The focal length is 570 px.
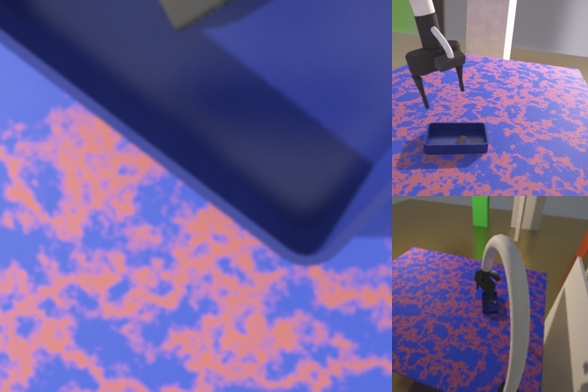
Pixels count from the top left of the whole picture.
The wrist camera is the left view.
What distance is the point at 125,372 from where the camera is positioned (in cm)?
27.1

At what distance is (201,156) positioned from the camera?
0.229 meters

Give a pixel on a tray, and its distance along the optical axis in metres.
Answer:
(264, 68), 0.215 metres

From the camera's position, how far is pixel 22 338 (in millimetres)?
274

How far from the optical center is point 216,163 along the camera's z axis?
0.753 ft

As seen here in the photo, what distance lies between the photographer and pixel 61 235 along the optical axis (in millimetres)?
253
